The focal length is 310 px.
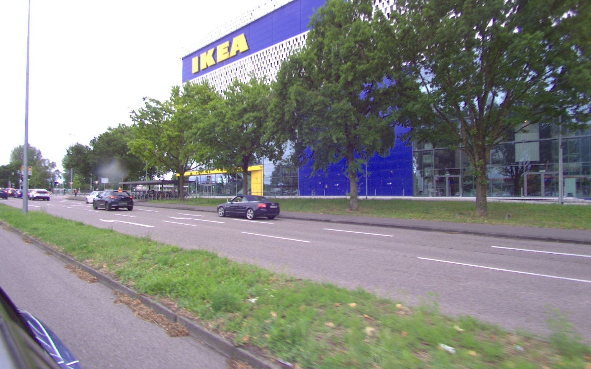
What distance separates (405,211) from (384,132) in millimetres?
5414

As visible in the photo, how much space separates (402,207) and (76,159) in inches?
2168

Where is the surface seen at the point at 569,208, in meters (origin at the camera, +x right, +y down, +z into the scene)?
(15.70, 1.40, 17.29)

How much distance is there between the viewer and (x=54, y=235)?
8.41m

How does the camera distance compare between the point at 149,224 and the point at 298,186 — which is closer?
the point at 149,224

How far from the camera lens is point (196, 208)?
2871 cm

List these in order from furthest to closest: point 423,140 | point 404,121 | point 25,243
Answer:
point 423,140
point 404,121
point 25,243

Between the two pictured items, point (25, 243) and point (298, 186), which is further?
point (298, 186)

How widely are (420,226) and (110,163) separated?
50.8 m

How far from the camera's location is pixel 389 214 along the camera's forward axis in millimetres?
20081

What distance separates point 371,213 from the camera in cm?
2063

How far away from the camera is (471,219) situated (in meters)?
16.7

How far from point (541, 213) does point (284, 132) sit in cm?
1565

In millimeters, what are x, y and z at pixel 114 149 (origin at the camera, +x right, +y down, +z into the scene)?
(-28792, -5408, 50142)

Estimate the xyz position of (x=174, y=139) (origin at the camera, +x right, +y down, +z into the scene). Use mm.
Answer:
(-13252, -4850, 34900)

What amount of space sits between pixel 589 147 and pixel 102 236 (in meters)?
35.6

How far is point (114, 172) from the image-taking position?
50.0 meters

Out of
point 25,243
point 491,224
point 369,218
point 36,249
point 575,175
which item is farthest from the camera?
point 575,175

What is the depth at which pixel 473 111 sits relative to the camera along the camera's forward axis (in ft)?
64.1

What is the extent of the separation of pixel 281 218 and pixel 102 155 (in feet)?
148

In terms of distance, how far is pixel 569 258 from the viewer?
7.31 meters

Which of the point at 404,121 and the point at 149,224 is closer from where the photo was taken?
the point at 149,224

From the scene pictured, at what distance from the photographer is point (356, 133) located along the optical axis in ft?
65.2
